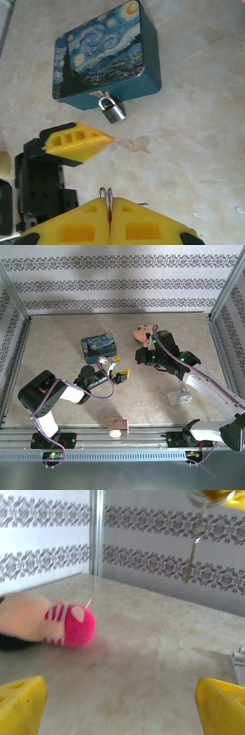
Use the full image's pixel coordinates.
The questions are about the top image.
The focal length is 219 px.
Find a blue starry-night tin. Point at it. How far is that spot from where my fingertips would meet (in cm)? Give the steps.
Where the fingertips would meet: pixel (107, 209), depth ~ 9.3 cm
Blue starry-night tin: pixel (104, 55), depth ~ 33.2 cm
Forward = object depth - fingertip depth = 33.2 - 9.3 = 23.9 cm
Right of the fingertips ~ -0.4 cm
Down from the fingertips ~ -14.4 cm
Distance = sqrt(forward**2 + right**2 + down**2) = sqrt(23.9**2 + (-0.4)**2 + (-14.4)**2) = 27.9 cm
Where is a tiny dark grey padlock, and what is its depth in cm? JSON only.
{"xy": [112, 109], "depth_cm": 36.1}
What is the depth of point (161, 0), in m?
0.386
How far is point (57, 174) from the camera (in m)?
0.238
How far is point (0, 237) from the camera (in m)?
0.152
